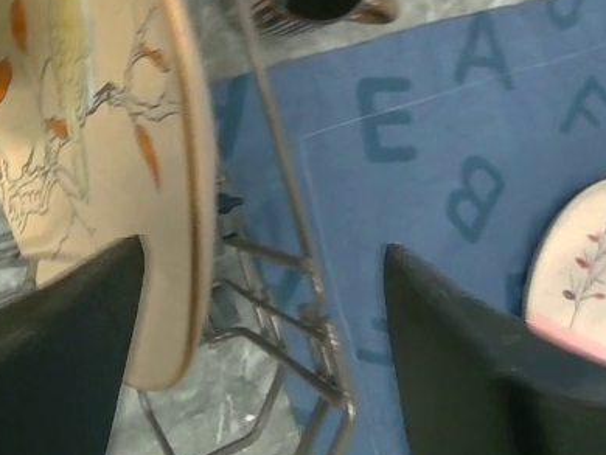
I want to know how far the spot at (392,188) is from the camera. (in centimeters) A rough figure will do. around 41 centimeters
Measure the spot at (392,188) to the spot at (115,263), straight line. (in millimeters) around 298 millimeters
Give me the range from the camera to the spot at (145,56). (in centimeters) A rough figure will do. around 17 centimeters
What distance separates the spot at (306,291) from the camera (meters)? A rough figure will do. around 0.38 meters
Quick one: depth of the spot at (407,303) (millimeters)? around 124 millimeters
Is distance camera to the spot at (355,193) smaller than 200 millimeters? no
